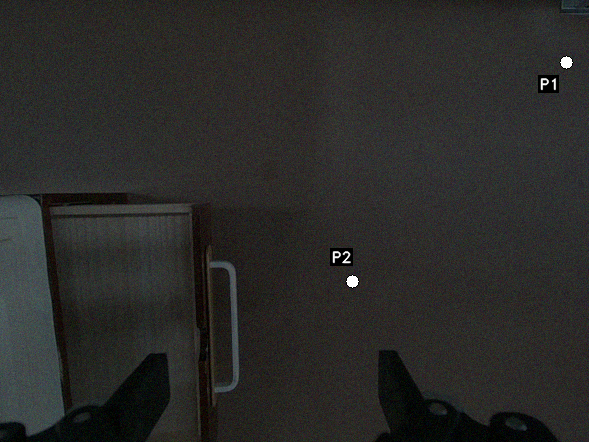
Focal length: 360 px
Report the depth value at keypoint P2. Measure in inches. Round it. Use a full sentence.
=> The depth of keypoint P2 is 24 in.
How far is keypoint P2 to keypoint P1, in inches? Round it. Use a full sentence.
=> Keypoint P2 and keypoint P1 are 20 in apart.
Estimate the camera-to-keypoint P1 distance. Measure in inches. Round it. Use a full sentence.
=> Along the camera's viewing axis, keypoint P1 is 23 in out.
